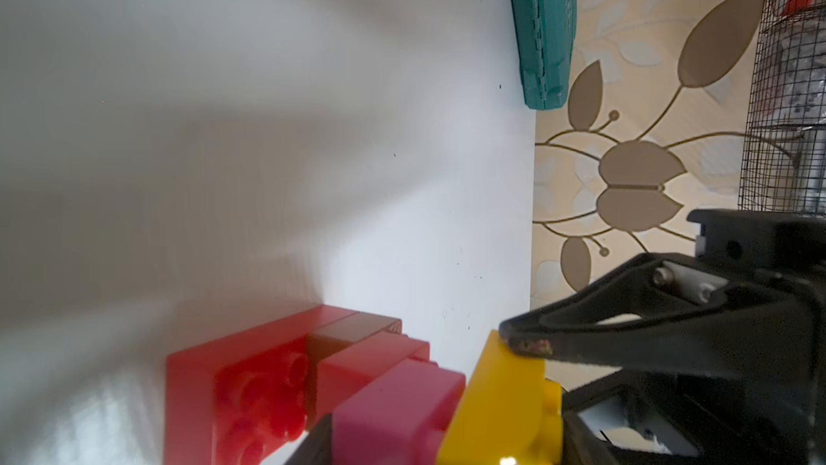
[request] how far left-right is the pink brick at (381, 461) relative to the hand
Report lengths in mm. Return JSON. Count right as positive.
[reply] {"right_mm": -14}
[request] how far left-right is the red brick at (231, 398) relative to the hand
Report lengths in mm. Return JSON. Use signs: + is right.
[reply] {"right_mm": -59}
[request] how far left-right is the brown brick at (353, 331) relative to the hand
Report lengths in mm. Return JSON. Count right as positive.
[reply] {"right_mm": -34}
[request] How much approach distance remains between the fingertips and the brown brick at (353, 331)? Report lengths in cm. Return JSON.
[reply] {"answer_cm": 3.8}
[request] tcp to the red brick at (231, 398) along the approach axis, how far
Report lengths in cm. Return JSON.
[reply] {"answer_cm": 0.6}
